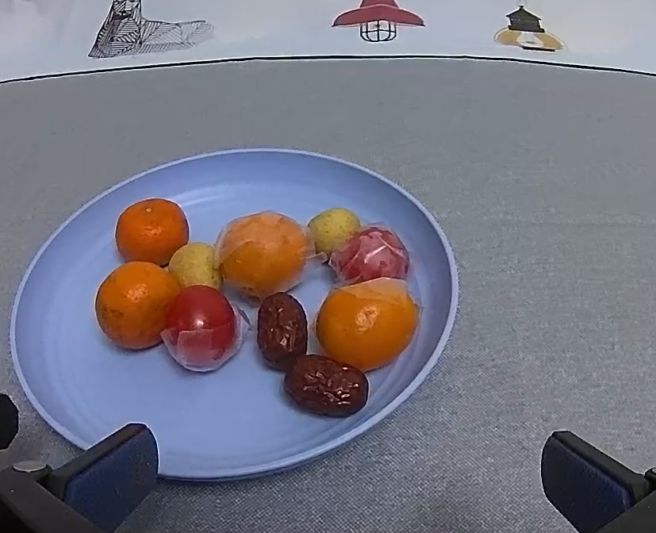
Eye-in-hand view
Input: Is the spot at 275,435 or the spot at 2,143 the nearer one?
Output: spot at 275,435
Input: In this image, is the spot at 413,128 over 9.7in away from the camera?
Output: Yes
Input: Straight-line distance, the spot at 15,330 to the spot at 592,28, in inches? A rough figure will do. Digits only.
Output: 21
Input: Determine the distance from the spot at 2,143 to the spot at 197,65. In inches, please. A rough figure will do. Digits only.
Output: 7
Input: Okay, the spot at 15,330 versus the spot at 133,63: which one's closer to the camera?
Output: spot at 15,330
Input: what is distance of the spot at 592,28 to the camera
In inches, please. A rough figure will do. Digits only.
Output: 20
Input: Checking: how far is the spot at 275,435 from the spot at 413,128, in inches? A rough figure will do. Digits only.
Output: 9
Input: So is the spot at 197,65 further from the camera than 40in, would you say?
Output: No
